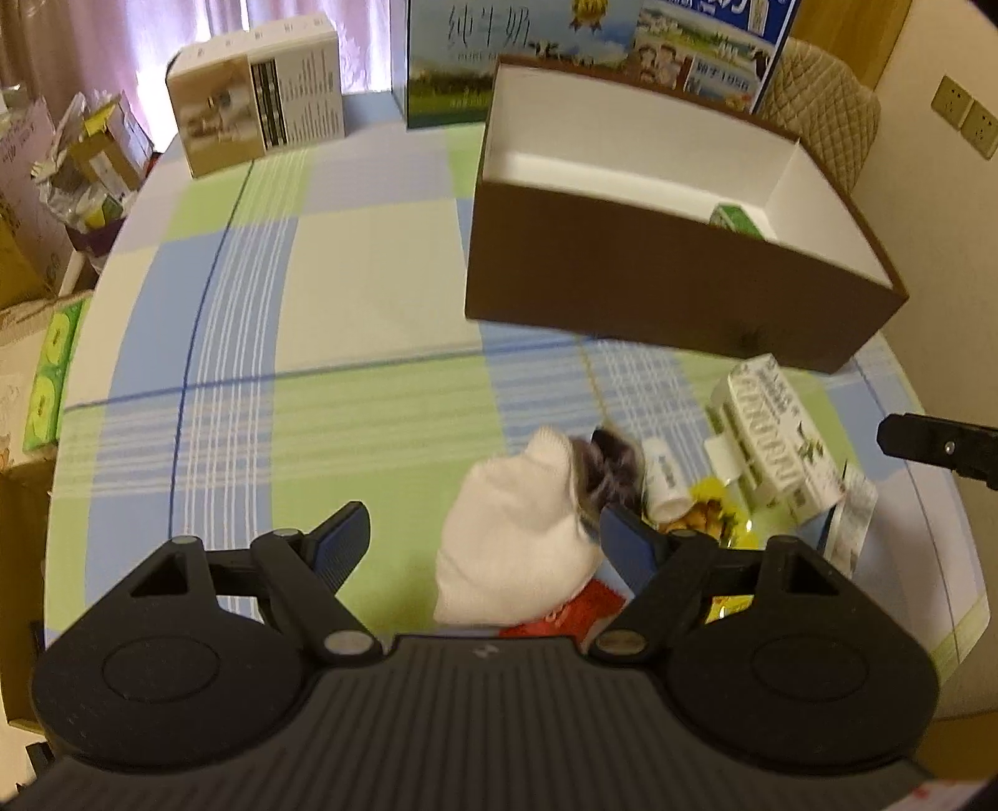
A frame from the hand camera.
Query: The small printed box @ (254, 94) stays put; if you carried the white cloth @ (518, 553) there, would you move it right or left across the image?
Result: left
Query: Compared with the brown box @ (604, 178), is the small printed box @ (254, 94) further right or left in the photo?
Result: left
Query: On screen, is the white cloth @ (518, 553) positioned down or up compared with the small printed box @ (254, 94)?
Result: down
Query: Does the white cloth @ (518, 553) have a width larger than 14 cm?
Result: no
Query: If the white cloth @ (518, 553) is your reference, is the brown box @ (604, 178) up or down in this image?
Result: up
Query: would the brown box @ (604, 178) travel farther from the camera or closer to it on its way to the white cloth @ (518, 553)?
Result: closer
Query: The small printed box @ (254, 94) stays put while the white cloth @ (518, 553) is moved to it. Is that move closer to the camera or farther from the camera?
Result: farther
